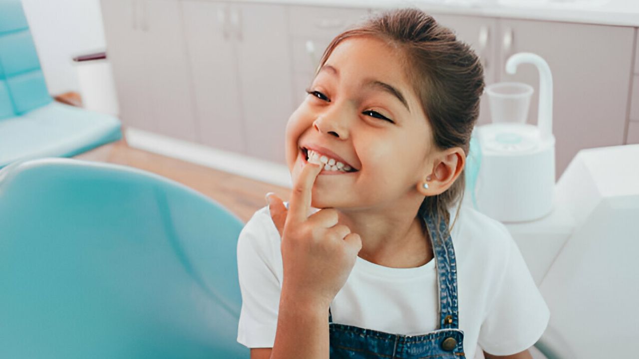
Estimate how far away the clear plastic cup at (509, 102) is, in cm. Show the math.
Endpoints: (485, 92), (533, 92)
True span ≈ 12.1 cm
Apparent span = 533 - 485 = 48 px
Focal length ≈ 700 px
Depth = focal length × true span / apparent span = 700 × 12.1 / 48 = 176.5 cm
